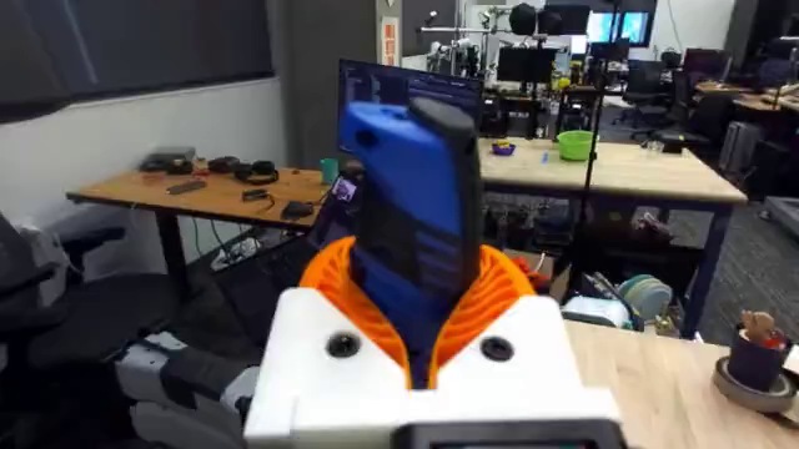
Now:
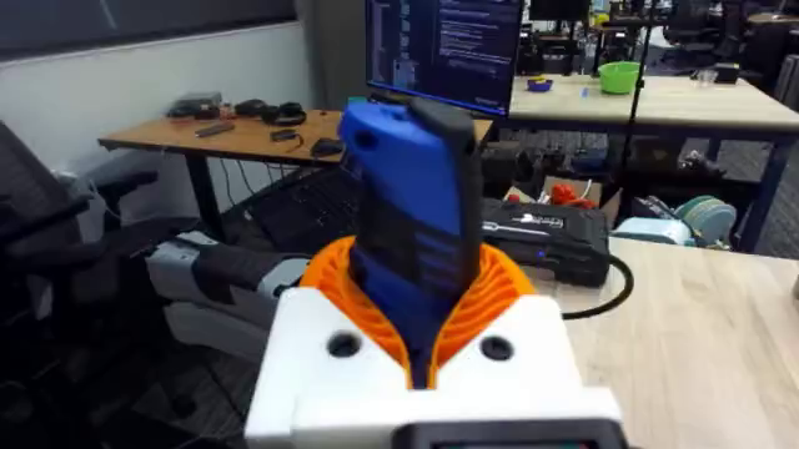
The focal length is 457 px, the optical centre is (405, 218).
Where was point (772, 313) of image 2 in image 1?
[692, 400]
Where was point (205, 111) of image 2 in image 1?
[178, 166]
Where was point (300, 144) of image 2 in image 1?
[271, 204]
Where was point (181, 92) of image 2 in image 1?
[154, 145]
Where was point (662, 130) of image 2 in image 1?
[614, 198]
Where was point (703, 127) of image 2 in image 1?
[651, 198]
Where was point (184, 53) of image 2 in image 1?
[160, 108]
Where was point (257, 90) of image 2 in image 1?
[232, 148]
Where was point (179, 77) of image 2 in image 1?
[154, 132]
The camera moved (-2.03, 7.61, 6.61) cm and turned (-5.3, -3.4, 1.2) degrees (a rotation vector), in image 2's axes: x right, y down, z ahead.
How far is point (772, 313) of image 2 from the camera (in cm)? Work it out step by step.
Match in image 1: (692, 400)
Lens distortion: small
Corrected for the turn = (692, 400) rotated by (5.3, 3.4, -1.2) degrees = (725, 352)
Disparity in x = 725 − 772 = -47 px
Pixels from centre = 725 − 405 = 320 px
Depth = (focal length × move right − pixels from centre × move ahead) / disparity = (457 × (-2.03) − 320 × 6.61) / (-47) = (-927.71 − 2115.2) / (-47) = -3042.91 / (-47) = 64.7 cm
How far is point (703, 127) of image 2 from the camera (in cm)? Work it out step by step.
Match in image 1: (651, 198)
Lens distortion: small
Corrected for the turn = (651, 198) rotated by (5.3, 3.4, -1.2) degrees = (689, 148)
Disparity in y = 148 − 127 = 21 px
Pixels from centre = 148 − 218 = -70 px
Depth = (focal length × move down − pixels from centre × move ahead) / disparity = (457 × 7.61 − (-70) × 6.61) / 21 = (3477.77 − (-462.7)) / 21 = 3940.47 / 21 = 187.6 cm
